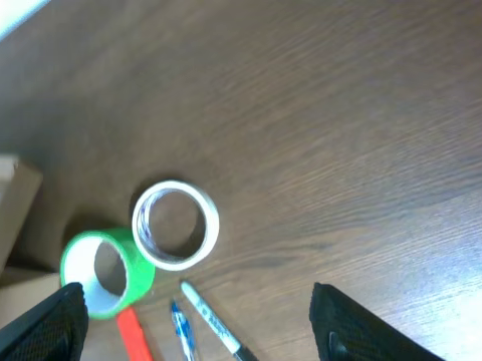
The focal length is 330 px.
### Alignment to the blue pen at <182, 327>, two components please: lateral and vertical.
2.1cm left and 21.8cm down should do it.

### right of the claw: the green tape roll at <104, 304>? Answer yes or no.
no

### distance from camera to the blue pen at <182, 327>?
Maybe 34.8cm.

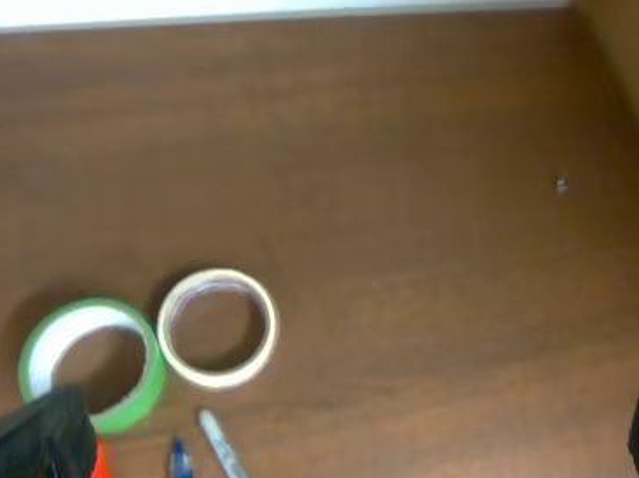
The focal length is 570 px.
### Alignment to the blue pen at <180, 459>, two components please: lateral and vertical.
13.8cm left and 26.9cm down should do it.

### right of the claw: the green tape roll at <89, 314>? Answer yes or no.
no

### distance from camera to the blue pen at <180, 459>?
Maybe 41.3cm.

